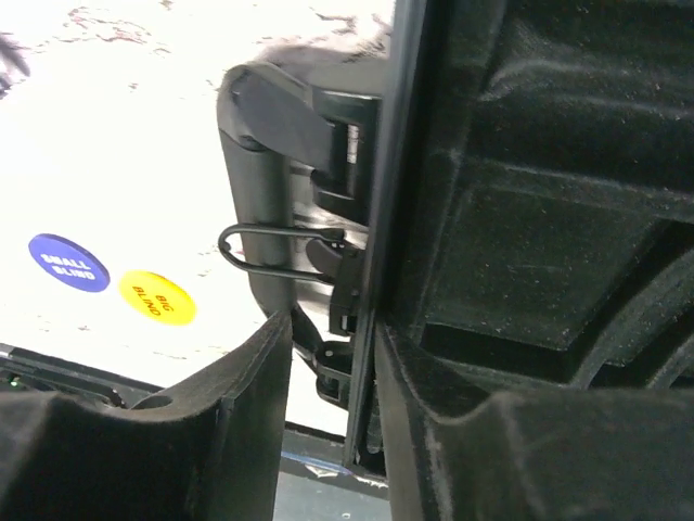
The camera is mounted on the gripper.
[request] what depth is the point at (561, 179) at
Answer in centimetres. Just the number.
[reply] 11.1
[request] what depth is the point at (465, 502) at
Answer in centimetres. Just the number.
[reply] 4.9
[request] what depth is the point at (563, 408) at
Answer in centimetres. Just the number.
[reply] 3.3
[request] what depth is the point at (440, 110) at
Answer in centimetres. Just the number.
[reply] 9.1
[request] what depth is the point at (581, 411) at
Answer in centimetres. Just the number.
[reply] 3.3
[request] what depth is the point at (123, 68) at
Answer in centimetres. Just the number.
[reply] 14.7
